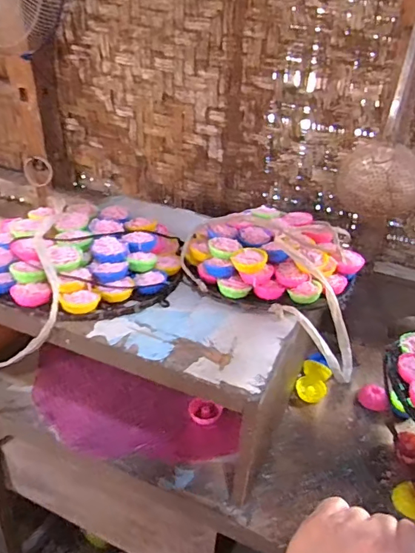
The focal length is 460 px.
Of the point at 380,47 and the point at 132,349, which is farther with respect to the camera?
the point at 380,47

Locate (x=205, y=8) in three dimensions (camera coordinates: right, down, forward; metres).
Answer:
(-0.003, -0.645, 1.081)

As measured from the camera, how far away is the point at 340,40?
97.6 centimetres

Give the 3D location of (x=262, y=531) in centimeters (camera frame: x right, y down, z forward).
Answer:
(8.6, 38.9, 70.6)

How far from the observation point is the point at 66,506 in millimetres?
1002

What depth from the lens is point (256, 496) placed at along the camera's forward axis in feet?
2.439

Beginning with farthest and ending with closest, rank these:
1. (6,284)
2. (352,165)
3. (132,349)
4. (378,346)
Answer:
1. (378,346)
2. (352,165)
3. (6,284)
4. (132,349)

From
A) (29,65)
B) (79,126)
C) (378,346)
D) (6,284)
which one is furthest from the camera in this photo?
(79,126)

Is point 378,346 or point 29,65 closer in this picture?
point 378,346

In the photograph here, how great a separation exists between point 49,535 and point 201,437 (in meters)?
0.856

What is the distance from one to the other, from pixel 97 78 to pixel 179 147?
29.8 centimetres

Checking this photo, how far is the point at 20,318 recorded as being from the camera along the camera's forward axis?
0.746 m

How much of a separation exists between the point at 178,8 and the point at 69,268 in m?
0.746

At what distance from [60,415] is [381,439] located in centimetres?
60.5

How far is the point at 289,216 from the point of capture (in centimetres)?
95.5

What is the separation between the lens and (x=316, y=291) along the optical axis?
78.4cm

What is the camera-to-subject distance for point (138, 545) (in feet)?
3.065

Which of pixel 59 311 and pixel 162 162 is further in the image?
pixel 162 162

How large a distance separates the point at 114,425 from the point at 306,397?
1.243ft

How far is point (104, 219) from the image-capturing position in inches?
34.87

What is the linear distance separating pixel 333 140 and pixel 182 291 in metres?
0.557

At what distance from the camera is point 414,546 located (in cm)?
29.2

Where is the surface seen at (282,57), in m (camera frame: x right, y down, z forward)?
(0.178, -0.514, 1.045)
